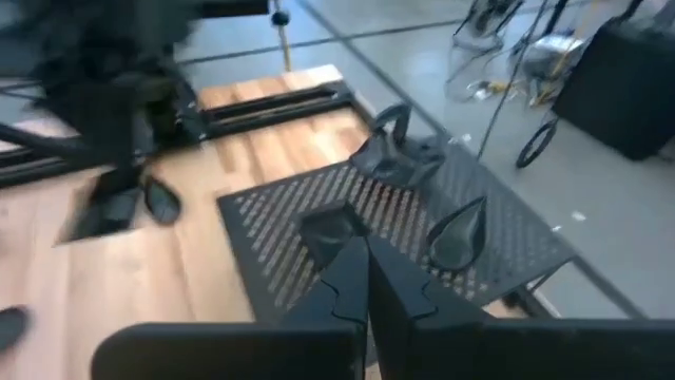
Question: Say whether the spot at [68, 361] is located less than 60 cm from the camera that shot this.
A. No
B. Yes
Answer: B.

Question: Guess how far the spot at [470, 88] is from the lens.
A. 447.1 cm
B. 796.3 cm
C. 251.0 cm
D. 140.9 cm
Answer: C.

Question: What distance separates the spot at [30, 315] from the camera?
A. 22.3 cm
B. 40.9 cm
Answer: B.

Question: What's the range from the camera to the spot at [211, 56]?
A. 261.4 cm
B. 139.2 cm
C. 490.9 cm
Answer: A.

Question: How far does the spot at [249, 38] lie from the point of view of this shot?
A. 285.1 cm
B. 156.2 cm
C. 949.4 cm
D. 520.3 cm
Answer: A.

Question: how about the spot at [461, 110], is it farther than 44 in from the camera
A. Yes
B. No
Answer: A.

